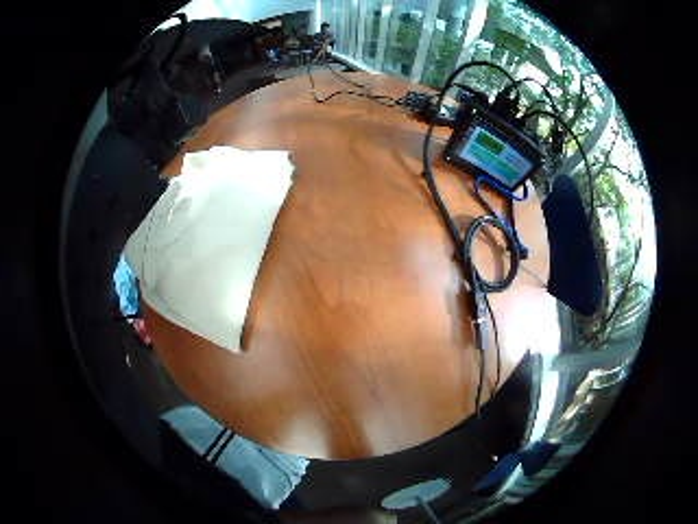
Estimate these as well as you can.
(1) The spot at (424, 127) further away than the spot at (430, 201)?
[A] No
[B] Yes
Solution: [B] Yes
(2) How far does the camera sit from the spot at (426, 173)?
[A] 11.0 cm
[B] 2.9 cm
[C] 21.5 cm
[D] 5.7 cm
Solution: [C] 21.5 cm
(3) What's the spatial distance between the spot at (496, 186) and the spot at (439, 215)?
[A] 14.5 cm
[B] 5.1 cm
[C] 24.4 cm
[D] 8.6 cm
Solution: [A] 14.5 cm
(4) How far is the spot at (426, 173) away from the spot at (448, 123)?
[A] 5.4 cm
[B] 9.8 cm
[C] 32.2 cm
[D] 17.8 cm
Solution: [D] 17.8 cm
